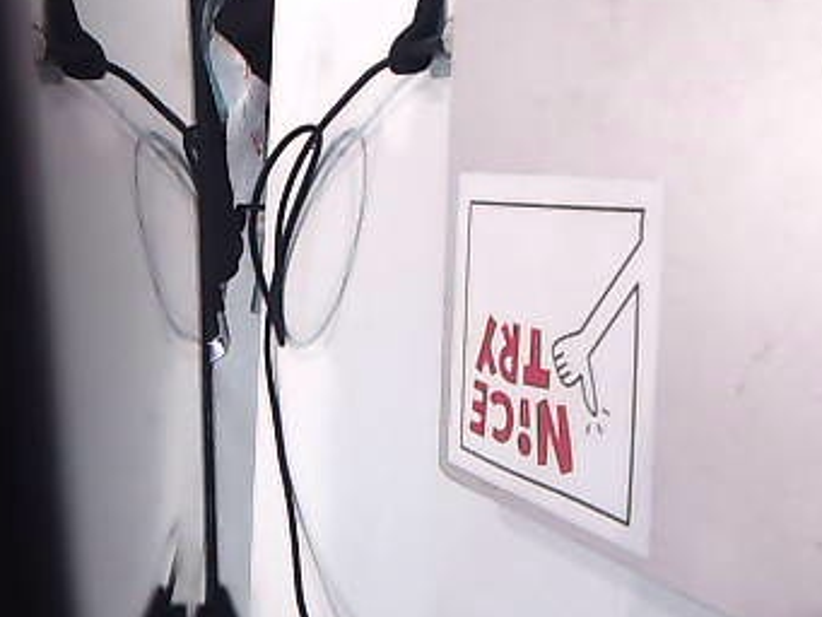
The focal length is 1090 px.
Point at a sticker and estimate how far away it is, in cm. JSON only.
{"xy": [558, 261], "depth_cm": 29.4}
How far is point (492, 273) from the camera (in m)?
0.323
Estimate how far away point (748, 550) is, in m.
0.232
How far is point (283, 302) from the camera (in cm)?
52.4
